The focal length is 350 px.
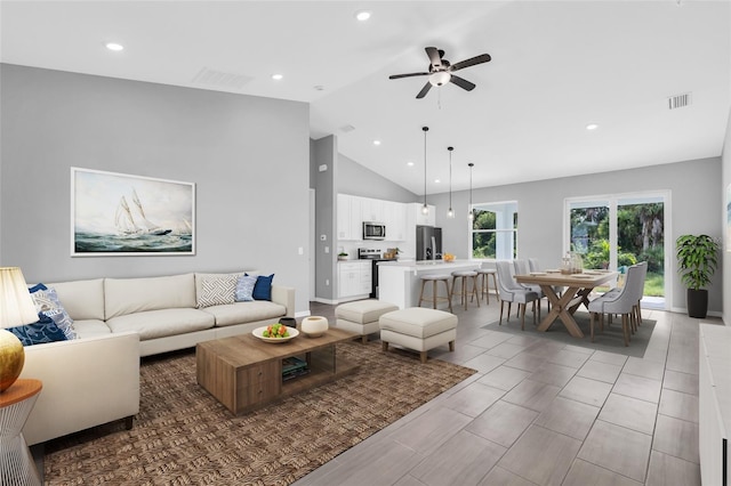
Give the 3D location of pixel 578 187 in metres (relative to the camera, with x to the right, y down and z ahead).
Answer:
(4.28, -1.11, 7.12)

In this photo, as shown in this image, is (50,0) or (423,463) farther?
(50,0)

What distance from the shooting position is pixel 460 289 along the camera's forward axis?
24.2 feet

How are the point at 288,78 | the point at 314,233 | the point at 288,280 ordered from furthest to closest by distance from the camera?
the point at 314,233
the point at 288,280
the point at 288,78

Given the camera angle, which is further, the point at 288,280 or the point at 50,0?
the point at 288,280

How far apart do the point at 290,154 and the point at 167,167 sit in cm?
175

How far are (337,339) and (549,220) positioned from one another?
6219mm

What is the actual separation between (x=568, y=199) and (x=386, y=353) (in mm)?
5655

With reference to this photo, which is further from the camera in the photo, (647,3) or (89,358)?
(647,3)

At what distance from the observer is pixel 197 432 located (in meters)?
2.22

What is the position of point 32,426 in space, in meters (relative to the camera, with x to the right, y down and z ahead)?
(-1.77, 0.98, 1.89)

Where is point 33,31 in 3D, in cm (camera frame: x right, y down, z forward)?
(-286, -183, 305)

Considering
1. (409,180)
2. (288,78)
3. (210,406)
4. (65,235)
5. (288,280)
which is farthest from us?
(409,180)

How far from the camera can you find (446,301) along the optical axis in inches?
260

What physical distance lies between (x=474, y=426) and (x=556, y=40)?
3838mm

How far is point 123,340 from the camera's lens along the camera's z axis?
2.19 m

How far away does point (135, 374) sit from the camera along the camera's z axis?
225cm

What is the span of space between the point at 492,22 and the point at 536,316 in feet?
13.5

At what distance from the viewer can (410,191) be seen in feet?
30.9

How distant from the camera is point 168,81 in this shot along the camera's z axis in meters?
4.30

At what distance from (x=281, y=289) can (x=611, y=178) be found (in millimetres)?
6449

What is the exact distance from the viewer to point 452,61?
429 centimetres

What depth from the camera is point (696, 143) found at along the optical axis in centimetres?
538
